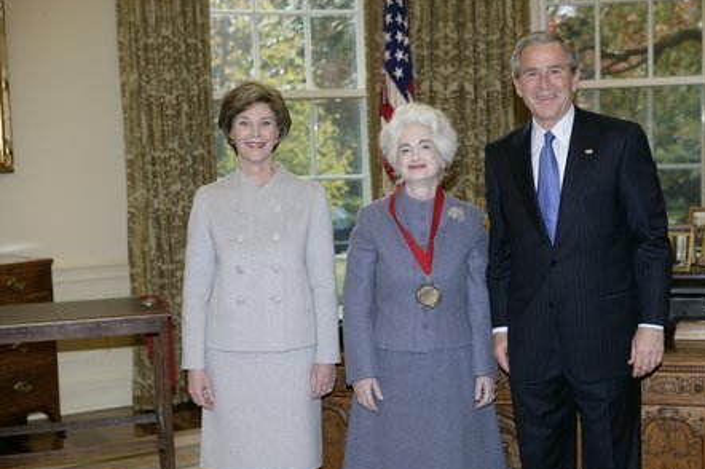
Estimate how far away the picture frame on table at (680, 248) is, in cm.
430.1
